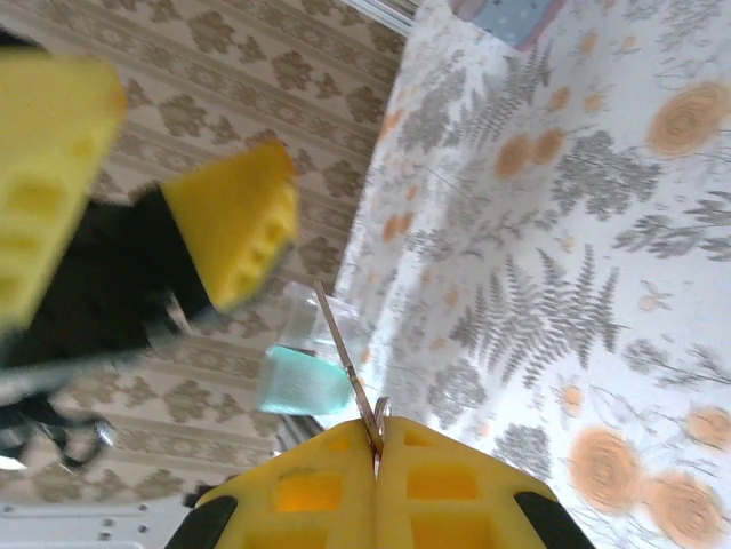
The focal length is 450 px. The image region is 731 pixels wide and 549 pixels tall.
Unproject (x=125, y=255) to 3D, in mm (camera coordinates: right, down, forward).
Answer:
(-95, -7, 173)

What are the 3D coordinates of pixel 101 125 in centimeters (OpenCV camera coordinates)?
(-5.5, -3.0, 9.0)

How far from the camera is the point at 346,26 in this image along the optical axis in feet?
2.56

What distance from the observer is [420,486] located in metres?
0.07

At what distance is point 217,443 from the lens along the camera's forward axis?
2.328 ft

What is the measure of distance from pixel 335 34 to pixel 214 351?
22.63 inches

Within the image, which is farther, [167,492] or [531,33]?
[167,492]

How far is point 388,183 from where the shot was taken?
2.030ft

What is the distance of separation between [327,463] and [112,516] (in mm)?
417

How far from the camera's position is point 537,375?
0.29 m

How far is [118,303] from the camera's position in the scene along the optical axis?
15.8 cm

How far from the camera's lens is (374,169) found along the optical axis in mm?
698

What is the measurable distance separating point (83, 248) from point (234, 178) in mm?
59

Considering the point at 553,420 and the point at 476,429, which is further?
the point at 476,429

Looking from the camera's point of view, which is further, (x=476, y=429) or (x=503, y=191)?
(x=503, y=191)

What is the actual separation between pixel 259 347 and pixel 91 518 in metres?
0.37

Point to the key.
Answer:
[346, 355]

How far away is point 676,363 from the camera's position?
0.21 meters
